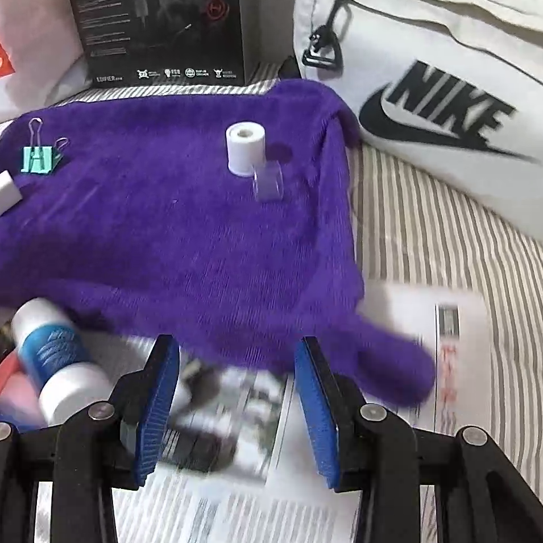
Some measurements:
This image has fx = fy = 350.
Camera-to-grey Nike bag range? -> Approximately 17.4 centimeters.
How far off is the newspaper from whoever took this picture? -> Approximately 12.5 centimeters.
Width of the small white roll @ x=244, y=137 please. -> Approximately 2.7 centimeters.
How far is the small white roll @ x=244, y=137 from me, looking through this camera? -> Approximately 25.5 centimeters.
